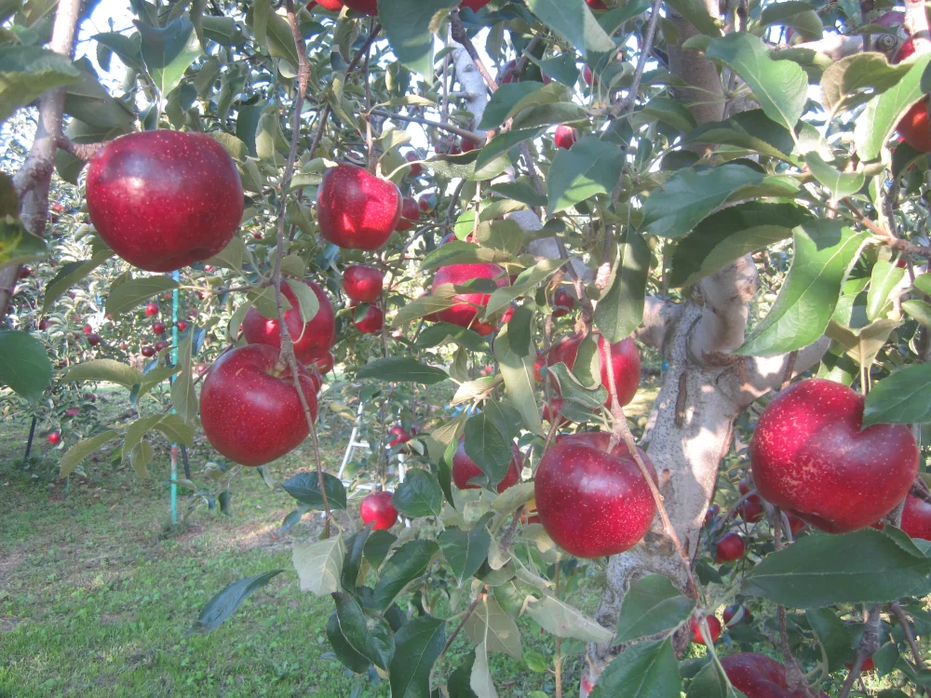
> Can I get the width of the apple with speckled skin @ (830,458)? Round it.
around 4 in
